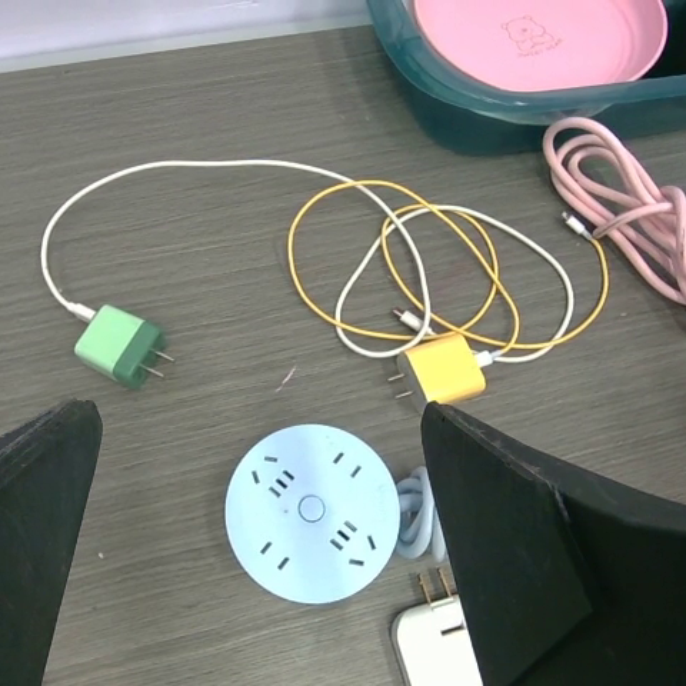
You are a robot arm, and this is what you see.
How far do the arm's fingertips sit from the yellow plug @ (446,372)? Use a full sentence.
The gap between the jaw tips and the yellow plug @ (446,372) is about 239 mm.
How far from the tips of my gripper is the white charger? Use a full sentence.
From the end effector fingertips to the white charger it is 236 mm.
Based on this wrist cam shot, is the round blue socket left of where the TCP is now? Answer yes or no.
no
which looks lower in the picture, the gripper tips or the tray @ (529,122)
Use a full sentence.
The gripper tips are lower in the picture.
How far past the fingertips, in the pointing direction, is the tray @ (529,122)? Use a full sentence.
Along where the gripper points, the separation between its tips and the tray is 308 mm.
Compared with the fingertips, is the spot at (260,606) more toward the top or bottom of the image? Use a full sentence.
The spot at (260,606) is closer to the bottom edge than the fingertips.
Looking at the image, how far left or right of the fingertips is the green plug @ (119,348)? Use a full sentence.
To line the gripper up with the green plug @ (119,348), it needs to move 94 mm left.
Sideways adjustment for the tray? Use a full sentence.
Measured left/right from the fingertips, the tray sits 196 mm right.
